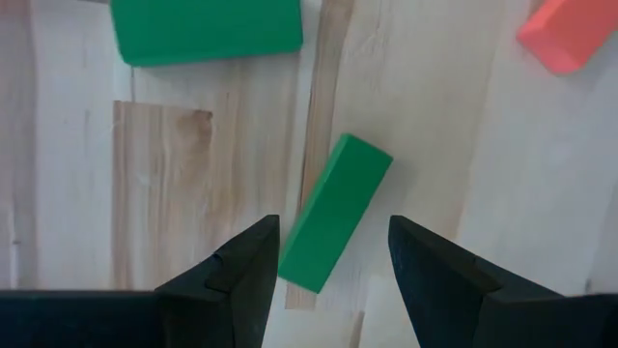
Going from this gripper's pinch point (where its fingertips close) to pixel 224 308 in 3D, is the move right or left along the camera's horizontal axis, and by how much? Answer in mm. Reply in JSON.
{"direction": "left", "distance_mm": 25}

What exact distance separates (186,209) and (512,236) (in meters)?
0.177

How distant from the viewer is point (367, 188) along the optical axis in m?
0.147

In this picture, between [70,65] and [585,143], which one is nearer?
[70,65]

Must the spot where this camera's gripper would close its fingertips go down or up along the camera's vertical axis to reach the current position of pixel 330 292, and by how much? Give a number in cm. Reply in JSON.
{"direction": "down", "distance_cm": 4.3}

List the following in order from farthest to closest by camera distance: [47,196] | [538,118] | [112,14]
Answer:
[538,118], [47,196], [112,14]

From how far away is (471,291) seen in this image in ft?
0.209

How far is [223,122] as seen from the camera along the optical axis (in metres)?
0.147

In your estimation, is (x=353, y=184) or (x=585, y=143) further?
(x=585, y=143)

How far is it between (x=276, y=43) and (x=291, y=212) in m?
0.079

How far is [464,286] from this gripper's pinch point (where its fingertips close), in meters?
0.049

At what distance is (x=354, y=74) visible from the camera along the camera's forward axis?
0.150m

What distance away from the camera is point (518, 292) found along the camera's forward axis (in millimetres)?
59

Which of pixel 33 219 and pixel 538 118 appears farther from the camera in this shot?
pixel 538 118

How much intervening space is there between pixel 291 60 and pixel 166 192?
8.6cm

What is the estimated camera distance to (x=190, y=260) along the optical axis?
15.6cm

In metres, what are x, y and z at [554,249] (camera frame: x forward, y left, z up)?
(0.181, -0.142, -0.043)

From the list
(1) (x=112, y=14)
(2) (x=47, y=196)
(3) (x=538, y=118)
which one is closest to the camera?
(1) (x=112, y=14)

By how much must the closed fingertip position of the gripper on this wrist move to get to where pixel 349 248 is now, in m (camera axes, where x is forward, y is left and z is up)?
(0.056, -0.010, -0.019)

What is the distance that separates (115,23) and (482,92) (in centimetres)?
16.9

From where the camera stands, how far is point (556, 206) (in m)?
0.176

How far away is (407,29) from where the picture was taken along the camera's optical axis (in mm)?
149

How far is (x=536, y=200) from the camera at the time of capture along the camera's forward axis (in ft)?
0.569

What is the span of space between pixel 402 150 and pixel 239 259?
112mm

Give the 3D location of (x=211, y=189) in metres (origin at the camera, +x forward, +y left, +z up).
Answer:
(0.151, 0.048, -0.006)

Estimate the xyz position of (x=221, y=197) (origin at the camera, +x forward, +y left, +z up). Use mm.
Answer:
(153, 44, -10)

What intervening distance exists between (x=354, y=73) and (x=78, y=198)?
0.143 meters
